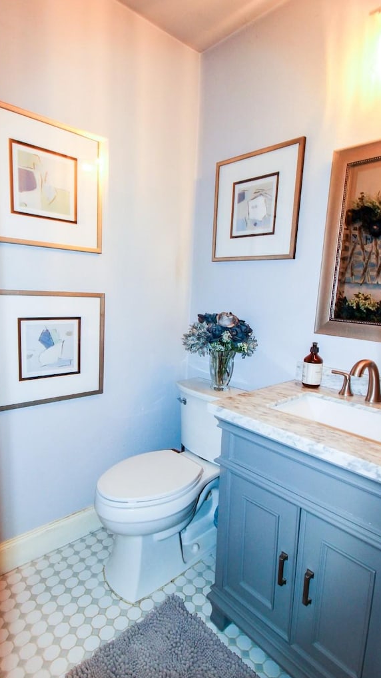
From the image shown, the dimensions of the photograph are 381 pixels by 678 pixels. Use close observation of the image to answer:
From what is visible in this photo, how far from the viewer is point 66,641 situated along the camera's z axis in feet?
4.06

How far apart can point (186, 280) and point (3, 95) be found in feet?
3.52

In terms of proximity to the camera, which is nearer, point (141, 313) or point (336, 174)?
point (336, 174)

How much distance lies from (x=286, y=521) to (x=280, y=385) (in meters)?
0.52

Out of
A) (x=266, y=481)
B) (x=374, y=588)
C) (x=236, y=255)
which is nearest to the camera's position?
(x=374, y=588)

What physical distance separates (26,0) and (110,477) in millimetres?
1795

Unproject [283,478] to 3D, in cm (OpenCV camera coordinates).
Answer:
(27, 40, 102)

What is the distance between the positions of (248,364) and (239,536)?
2.54 ft

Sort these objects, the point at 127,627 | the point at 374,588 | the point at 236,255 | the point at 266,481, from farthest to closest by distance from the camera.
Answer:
the point at 236,255 → the point at 127,627 → the point at 266,481 → the point at 374,588

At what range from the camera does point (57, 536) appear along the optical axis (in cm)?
166

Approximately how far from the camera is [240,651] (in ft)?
3.98

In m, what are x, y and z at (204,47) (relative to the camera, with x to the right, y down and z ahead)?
(0.07, -1.43, 1.81)

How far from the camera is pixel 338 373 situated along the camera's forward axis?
1.31 meters

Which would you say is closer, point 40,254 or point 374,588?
point 374,588

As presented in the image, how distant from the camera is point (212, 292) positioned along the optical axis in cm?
189

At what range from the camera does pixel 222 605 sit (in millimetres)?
1248

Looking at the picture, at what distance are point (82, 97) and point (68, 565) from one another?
1989 mm

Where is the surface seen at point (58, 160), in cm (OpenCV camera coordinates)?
(-52, -71, 146)

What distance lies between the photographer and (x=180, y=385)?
176 cm

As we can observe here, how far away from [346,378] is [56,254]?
1249mm

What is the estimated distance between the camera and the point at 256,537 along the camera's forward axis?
112 centimetres

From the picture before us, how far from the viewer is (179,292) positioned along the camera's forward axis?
196 cm

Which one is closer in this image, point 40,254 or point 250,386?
point 40,254
